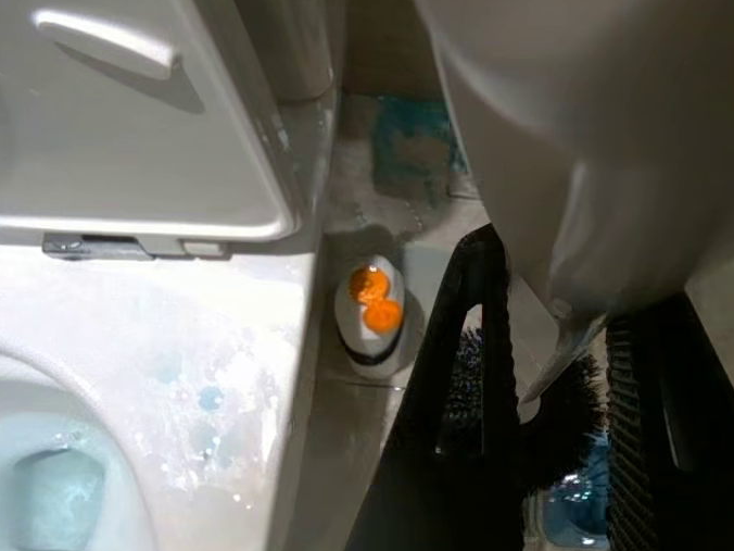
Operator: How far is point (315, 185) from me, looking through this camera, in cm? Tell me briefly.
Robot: Roughly 42.3 cm.
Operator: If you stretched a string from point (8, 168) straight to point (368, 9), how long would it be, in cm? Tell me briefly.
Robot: Approximately 46.7 cm.
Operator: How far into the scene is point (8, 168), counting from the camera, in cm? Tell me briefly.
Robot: Estimated at 33.5 cm.
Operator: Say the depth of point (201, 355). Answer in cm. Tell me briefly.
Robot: 41.0 cm from the camera.
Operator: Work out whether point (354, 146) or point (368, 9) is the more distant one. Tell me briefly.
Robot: Point (354, 146).
